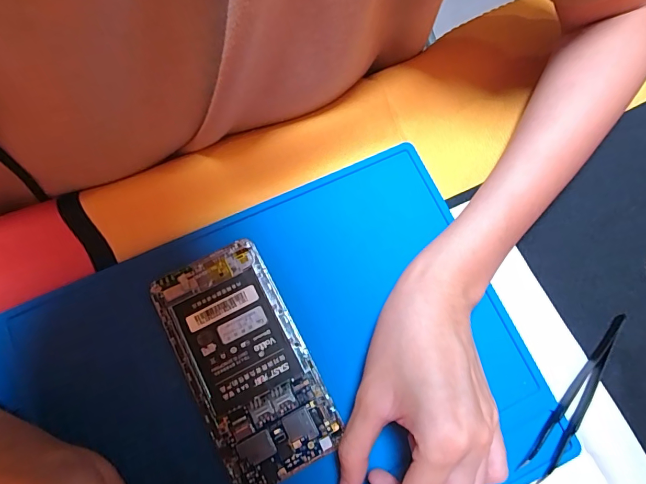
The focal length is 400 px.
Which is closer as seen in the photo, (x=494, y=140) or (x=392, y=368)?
(x=392, y=368)

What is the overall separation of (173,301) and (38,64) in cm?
13.6

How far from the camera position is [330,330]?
0.251 m

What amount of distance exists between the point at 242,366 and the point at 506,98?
10.47 inches

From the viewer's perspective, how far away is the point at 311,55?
227 millimetres

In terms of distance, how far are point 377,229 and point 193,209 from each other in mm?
124

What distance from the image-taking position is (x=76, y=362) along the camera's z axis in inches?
9.96

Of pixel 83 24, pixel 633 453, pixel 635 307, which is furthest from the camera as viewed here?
pixel 635 307

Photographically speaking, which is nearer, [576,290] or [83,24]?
[83,24]

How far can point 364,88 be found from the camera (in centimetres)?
28.0

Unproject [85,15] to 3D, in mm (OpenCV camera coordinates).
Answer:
(-96, -91, 176)

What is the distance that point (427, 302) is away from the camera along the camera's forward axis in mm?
205

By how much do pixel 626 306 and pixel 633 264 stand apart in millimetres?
31

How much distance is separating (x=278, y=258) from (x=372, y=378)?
102mm

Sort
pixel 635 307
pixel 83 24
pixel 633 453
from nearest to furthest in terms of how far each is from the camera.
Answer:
pixel 83 24 → pixel 633 453 → pixel 635 307

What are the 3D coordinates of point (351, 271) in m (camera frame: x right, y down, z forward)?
(0.020, 0.020, 0.265)

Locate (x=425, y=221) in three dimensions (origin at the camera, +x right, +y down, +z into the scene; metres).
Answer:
(0.071, -0.013, 0.269)

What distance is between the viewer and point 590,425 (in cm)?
22.4

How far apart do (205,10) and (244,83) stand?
3.7cm

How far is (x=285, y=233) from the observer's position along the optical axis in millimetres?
272

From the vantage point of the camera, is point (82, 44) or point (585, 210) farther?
point (585, 210)

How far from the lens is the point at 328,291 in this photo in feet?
0.852

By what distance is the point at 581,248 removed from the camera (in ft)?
0.852
